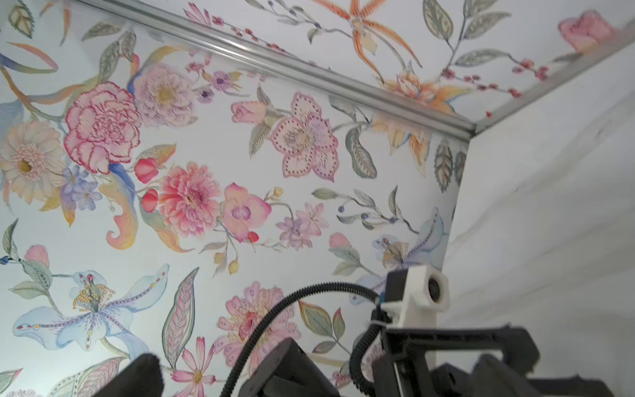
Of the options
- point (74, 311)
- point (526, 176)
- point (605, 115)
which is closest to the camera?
point (605, 115)

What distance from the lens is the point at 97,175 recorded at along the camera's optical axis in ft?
1.973

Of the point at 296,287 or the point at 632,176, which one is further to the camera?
the point at 296,287

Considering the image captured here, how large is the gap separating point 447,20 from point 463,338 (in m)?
0.401

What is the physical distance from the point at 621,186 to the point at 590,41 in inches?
7.82

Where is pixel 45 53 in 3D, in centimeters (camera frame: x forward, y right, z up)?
(62.2, -54.1, 26.9)

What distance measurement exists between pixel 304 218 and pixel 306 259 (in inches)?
2.98

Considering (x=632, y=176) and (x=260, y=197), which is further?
(x=260, y=197)

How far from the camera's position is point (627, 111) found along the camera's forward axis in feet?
1.002

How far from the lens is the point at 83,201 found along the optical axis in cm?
59.4

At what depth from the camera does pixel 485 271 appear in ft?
1.449

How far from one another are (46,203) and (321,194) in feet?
1.688

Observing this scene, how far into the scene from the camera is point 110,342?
568 mm

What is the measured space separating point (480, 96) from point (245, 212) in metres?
0.463

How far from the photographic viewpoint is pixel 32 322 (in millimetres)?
558

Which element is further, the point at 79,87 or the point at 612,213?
the point at 79,87

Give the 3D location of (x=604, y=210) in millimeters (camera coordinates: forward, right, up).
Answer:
(300, 266, -11)

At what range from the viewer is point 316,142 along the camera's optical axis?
648mm

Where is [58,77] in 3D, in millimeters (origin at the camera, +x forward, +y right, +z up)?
(618, -511, 222)

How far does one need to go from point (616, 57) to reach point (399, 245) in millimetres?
405

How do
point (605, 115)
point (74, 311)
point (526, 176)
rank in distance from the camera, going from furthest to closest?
1. point (74, 311)
2. point (526, 176)
3. point (605, 115)

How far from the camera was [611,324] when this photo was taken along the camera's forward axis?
263 millimetres

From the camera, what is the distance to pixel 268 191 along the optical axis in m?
0.627
